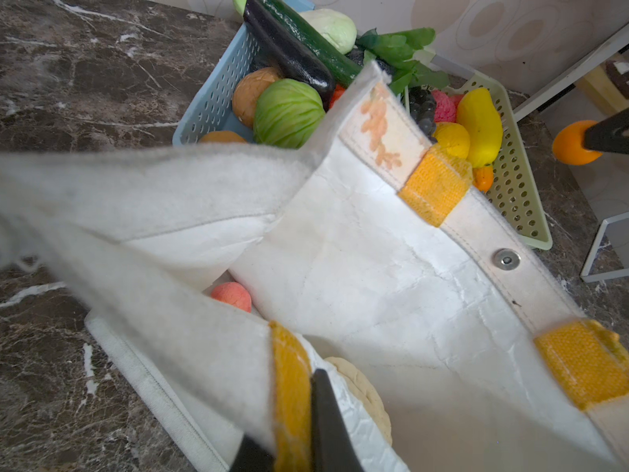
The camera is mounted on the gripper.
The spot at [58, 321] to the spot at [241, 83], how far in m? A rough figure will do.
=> 0.30 m
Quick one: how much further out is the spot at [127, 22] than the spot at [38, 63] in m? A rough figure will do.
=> 0.06 m
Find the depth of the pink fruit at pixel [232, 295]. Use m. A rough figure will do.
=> 0.24 m
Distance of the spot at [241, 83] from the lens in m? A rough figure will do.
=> 0.33 m
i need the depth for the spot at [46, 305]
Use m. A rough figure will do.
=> 0.21 m
